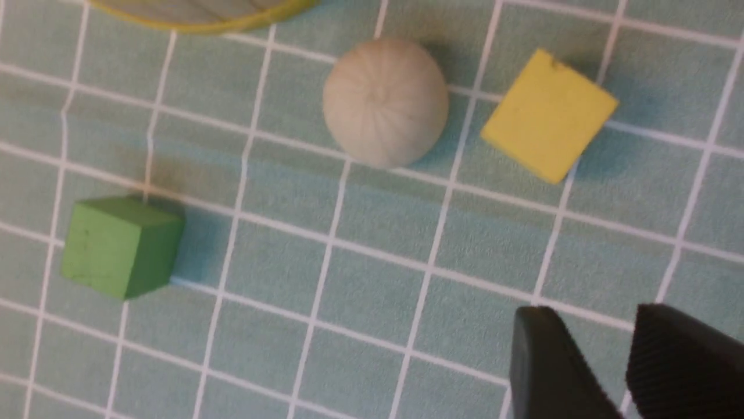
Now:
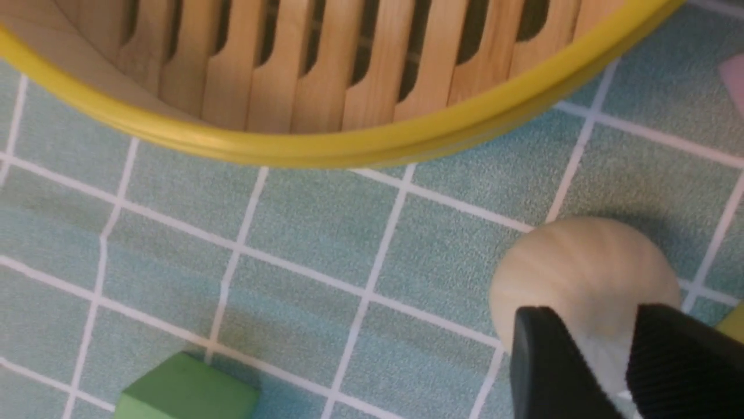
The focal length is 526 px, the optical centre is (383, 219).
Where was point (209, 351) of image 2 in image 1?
[145, 193]
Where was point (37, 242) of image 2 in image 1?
[18, 126]
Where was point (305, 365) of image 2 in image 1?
[214, 192]
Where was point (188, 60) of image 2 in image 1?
out of view
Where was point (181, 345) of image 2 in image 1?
[125, 191]
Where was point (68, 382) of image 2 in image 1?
[48, 233]
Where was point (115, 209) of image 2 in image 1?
[71, 91]
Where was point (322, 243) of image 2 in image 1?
[216, 96]
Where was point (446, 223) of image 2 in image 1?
[301, 69]
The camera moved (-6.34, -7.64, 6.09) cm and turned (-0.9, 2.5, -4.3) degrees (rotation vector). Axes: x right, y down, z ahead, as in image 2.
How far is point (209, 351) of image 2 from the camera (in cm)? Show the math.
Same point in image 1: (145, 193)
Lens distortion: small
With the camera's turn undone = (145, 193) rotated by (0.9, -2.5, 4.3) degrees = (120, 165)
Parallax in y = 165 - 351 = -186 px
Pixels from centre = 165 - 219 = -54 px
Depth = (focal length · move down - pixels from centre · move ahead) / parallax = (526 · (-7.64) - (-54) · 6.09) / (-186) = (-4018.64 - (-328.86)) / (-186) = -3689.78 / (-186) = 19.8 cm
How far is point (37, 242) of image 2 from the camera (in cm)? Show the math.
Same point in image 1: (18, 126)
Lens distortion: small
With the camera's turn undone = (18, 126) rotated by (0.9, -2.5, 4.3) degrees = (-10, 85)
Parallax in y = 85 - 242 = -157 px
Pixels from centre = 85 - 219 = -134 px
Depth = (focal length · move down - pixels from centre · move ahead) / parallax = (526 · (-7.64) - (-134) · 6.09) / (-157) = (-4018.64 - (-816.06)) / (-157) = -3202.58 / (-157) = 20.4 cm
